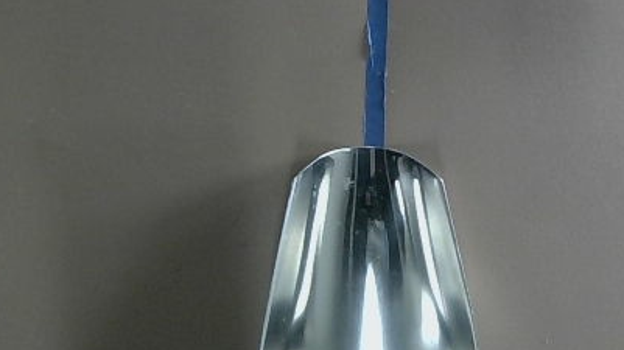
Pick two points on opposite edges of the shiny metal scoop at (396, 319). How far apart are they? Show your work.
Real span ≈ 9.2 cm
Edge pixels: (266, 319), (470, 319)
Span in pixels = 470 - 266 = 204 px
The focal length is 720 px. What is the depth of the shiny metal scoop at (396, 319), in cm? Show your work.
Distance = focal length × real span / span in pixels = 720 × 9.2 / 204 = 32.5 cm
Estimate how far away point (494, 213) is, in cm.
35.3
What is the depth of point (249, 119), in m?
0.34
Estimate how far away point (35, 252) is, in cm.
34.0
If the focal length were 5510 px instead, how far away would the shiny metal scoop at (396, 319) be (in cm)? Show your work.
Distance = focal length × real span / span in pixels = 5510 × 9.2 / 204 = 248.5 cm
